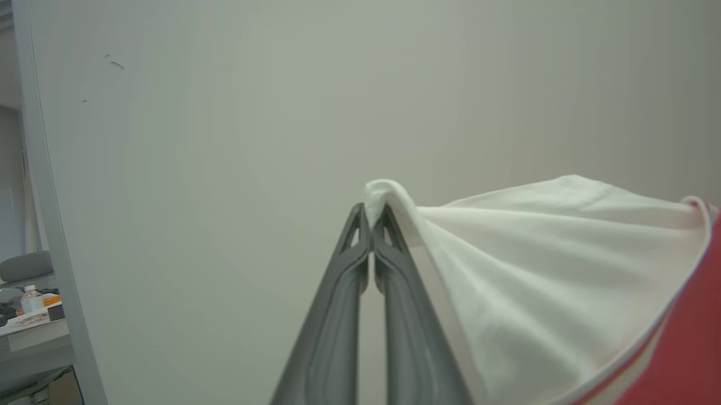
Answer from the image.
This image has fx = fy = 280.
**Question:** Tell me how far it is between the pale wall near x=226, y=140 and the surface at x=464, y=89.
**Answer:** Roughly 0.314m in a straight line.

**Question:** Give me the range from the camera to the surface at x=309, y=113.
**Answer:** About 0.344m.

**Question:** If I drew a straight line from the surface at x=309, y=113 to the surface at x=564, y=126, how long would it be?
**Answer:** approx 0.339m

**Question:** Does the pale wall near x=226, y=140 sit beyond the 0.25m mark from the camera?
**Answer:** Yes

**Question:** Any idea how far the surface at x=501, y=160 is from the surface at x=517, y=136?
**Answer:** Around 0.038m.

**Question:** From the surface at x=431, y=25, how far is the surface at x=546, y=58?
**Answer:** About 0.163m apart.

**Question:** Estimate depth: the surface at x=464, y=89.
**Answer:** About 0.359m.

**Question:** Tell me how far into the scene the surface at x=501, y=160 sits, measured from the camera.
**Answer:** Maybe 0.369m.

